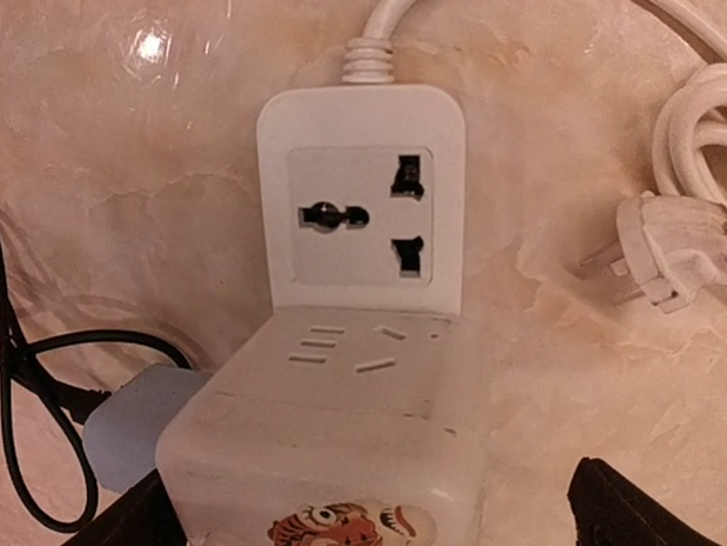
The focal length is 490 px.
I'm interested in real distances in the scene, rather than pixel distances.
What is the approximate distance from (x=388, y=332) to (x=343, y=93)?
0.054 m

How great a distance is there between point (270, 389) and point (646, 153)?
0.409 ft

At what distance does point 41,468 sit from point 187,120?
221 millimetres

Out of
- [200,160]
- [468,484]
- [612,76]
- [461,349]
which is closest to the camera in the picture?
[468,484]

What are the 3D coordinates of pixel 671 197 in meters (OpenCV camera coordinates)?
(0.080, -0.019, 0.108)

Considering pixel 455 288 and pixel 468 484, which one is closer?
pixel 468 484

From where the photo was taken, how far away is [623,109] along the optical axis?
0.124 metres

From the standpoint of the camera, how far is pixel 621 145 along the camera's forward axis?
0.420 ft

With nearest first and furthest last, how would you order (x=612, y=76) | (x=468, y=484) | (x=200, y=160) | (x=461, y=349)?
1. (x=468, y=484)
2. (x=461, y=349)
3. (x=612, y=76)
4. (x=200, y=160)

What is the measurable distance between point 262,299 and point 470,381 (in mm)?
91

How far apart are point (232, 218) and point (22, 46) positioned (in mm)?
108

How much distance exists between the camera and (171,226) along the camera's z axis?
0.155 meters

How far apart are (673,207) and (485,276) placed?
0.062 metres

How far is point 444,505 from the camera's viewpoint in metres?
0.064

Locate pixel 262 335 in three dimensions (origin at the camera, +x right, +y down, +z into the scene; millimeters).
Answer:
(-23, 14, 109)

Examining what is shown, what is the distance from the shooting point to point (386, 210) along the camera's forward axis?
0.370 ft

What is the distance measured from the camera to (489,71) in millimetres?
125

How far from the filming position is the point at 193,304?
0.165m

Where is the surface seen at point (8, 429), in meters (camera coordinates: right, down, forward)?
(-0.123, 0.055, 0.132)

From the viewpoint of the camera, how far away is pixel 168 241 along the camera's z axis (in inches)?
6.17

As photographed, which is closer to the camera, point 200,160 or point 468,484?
point 468,484

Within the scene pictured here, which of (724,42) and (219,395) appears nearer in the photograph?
(219,395)

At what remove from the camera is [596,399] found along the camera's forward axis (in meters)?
0.161
